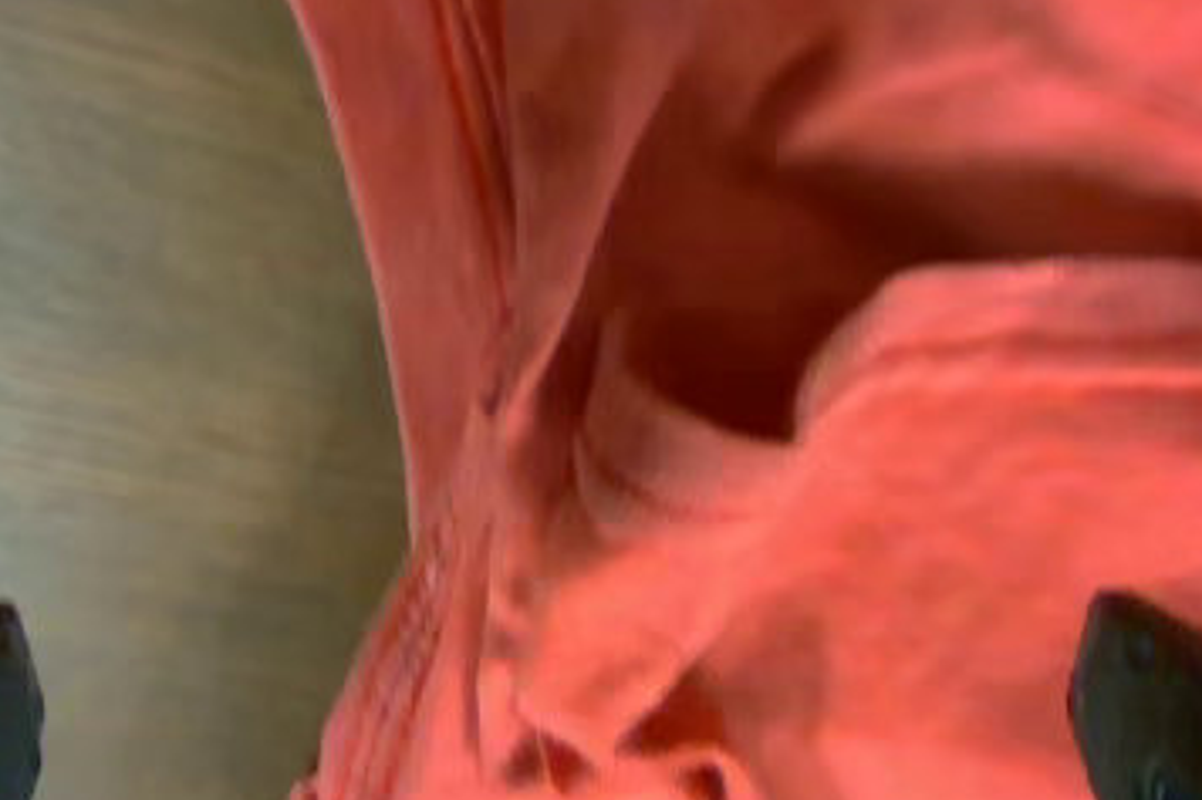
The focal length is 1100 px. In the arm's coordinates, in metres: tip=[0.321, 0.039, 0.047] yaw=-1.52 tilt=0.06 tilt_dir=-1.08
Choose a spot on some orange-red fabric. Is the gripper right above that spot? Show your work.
Orange-red fabric: at (990, 153)
Spot straight below the gripper: (537, 349)
Gap right in the image ≈ 0.055 m
Gap up in the image ≈ 0.027 m
Image right, in the arm's axes = (cos(yaw), sin(yaw)) = (cos(-1.52), sin(-1.52)) = (0.051, -0.999)
Image up, in the arm's axes = (-sin(yaw), cos(yaw)) = (0.999, 0.051)
Move = gap right × image right + gap up × image up = 0.055 × (0.051, -0.999) + 0.027 × (0.999, 0.051) = (0.030, -0.054) m
Target = tip + move = (0.321, 0.039) + (0.030, -0.054) = (0.351, -0.015) m
Length of the move = √(0.030² + (-0.054)²) = 0.062 m
Lined up (within 0.02 m)? 0.062 ≥ 0.02, so no
